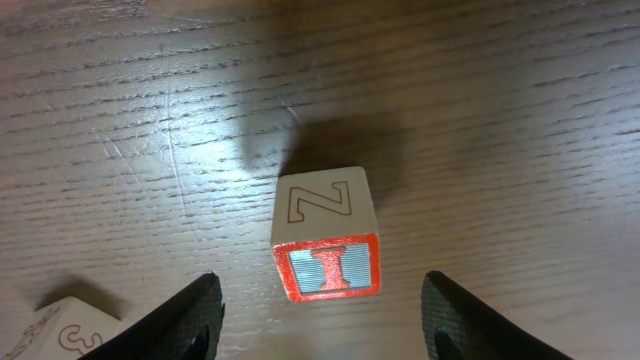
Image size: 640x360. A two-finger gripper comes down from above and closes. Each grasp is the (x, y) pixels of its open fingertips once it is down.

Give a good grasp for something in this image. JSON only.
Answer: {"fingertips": [[250, 224], [403, 210]]}

